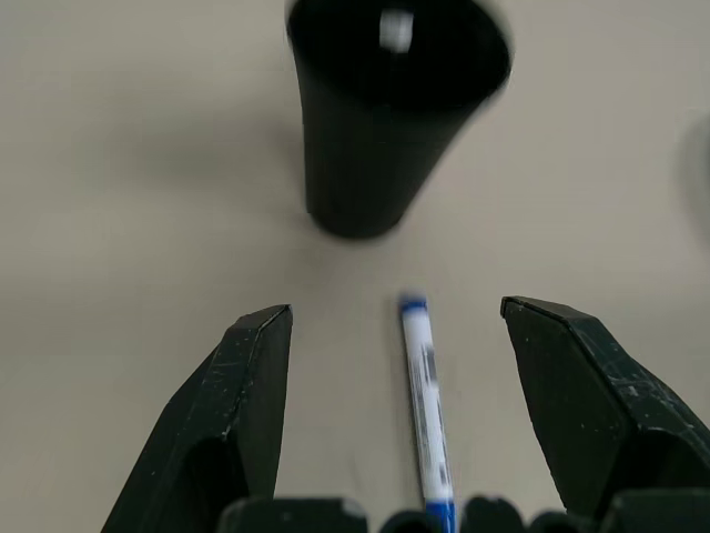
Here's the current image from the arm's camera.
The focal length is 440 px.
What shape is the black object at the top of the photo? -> It is a round, tapered shape that is wider at the top than at the bottom.
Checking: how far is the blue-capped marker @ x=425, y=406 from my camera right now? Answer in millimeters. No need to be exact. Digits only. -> 219
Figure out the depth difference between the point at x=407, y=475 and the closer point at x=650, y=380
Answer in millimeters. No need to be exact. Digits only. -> 147
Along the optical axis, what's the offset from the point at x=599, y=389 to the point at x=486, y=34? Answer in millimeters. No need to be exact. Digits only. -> 96
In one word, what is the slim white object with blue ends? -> Marker
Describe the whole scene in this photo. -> Two dark gripper fingers reach in from the bottom corners over a plain, pale surface. A white marker with blue ends lies between them, and a black cup stands beyond it.
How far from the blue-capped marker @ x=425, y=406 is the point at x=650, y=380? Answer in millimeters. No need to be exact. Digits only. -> 162
